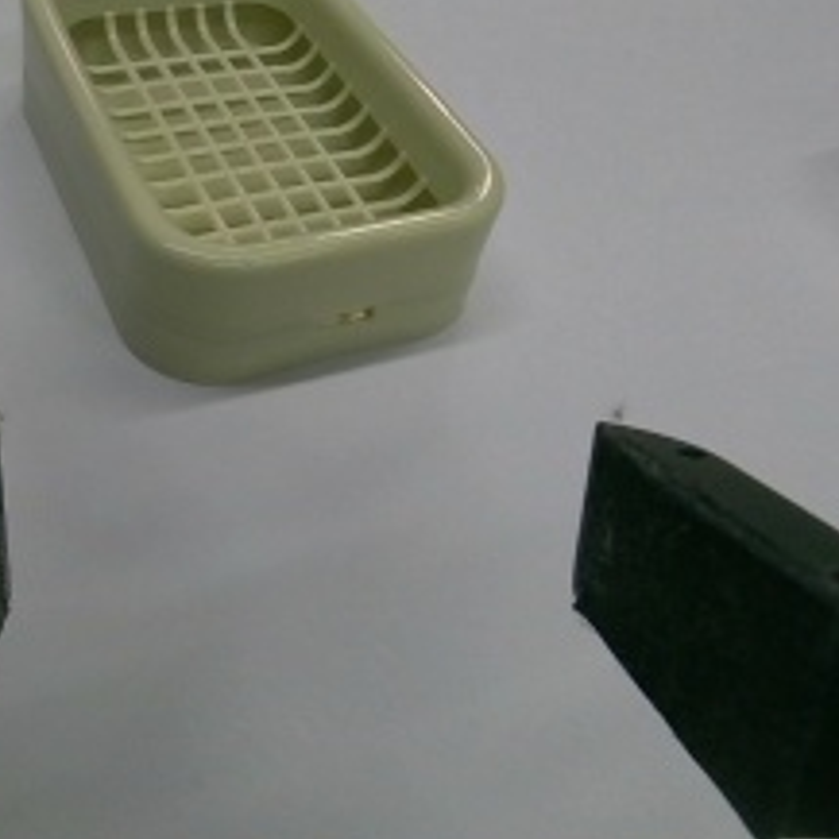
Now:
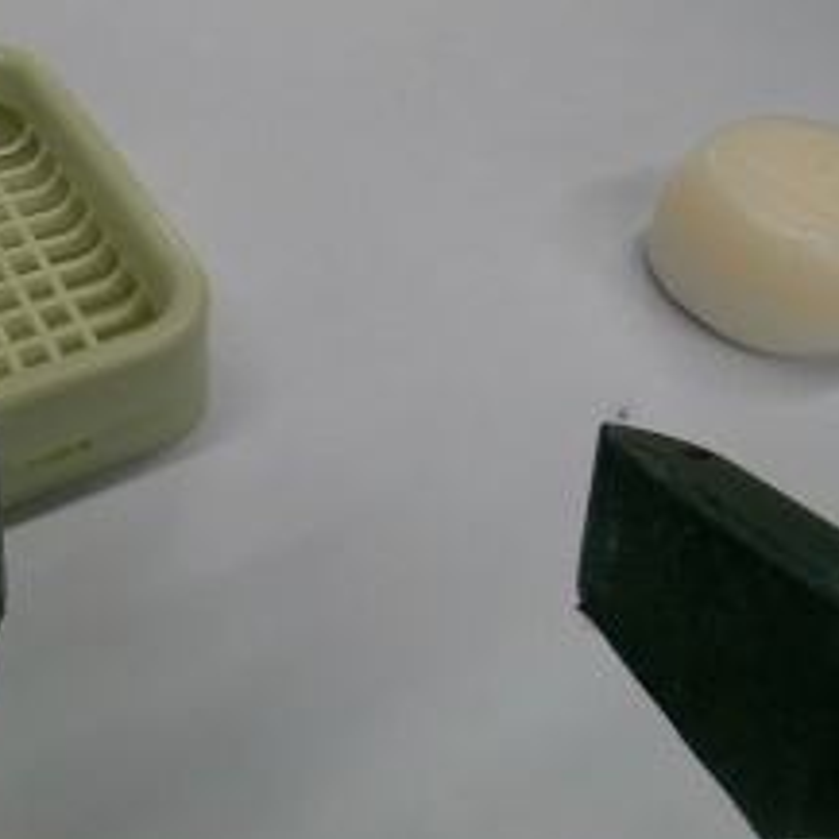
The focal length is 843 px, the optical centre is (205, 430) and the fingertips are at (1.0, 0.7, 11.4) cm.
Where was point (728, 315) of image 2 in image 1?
out of view
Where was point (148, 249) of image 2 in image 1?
[433, 137]
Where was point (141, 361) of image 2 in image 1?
[430, 236]
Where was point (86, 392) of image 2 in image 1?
[378, 258]
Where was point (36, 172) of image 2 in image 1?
[308, 69]
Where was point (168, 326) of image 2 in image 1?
[457, 205]
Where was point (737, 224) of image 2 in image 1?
out of view
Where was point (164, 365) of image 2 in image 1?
[450, 245]
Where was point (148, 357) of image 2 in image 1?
[438, 233]
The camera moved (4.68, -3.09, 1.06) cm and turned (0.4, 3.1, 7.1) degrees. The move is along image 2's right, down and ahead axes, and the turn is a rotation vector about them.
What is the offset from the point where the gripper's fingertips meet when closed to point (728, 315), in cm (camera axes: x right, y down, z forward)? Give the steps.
In image 1: out of view, so can't triangulate
Depth ~ 21.4 cm
Right of the camera = (x - centre x) * depth / focal length = (728 - 205) * 21.4 / 843 = 13.3 cm
Down from the camera = (y - centre y) * depth / focal length = (315 - 430) * 21.4 / 843 = -2.9 cm
Offset = (right, down, depth) - fingertips = (13.3, -2.9, 21.4) - (1.0, 0.7, 11.4) = (12.3, -3.6, 10.0) cm
Is that point where the fingertips would close? no
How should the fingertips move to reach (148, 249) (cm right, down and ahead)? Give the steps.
In image 1: (433, 137)
Lens distortion: small
Corrected for the turn = (433, 137) rotated by (-0.4, -3.1, -7.1) degrees = (347, 124)
Parallax in x = 347 - 148 = 199 px
Pixels from centre = 347 - 205 = 142 px
Depth = (focal length * move right - pixels from centre * move ahead) / parallax = (843 * 4.68 - 142 * 1.06) / 199 = (3945.24 - 150.52) / 199 = 3794.72 / 199 = 19.1 cm
Right of the camera = (x - centre x) * depth / focal length = (148 - 205) * 19.1 / 843 = -1.3 cm
Down from the camera = (y - centre y) * depth / focal length = (249 - 430) * 19.1 / 843 = -4.1 cm
Offset = (right, down, depth) - fingertips = (-1.3, -4.1, 19.1) - (1.0, 0.7, 11.4) = (-2.3, -4.8, 7.7) cm
Is that point where the fingertips would close? no
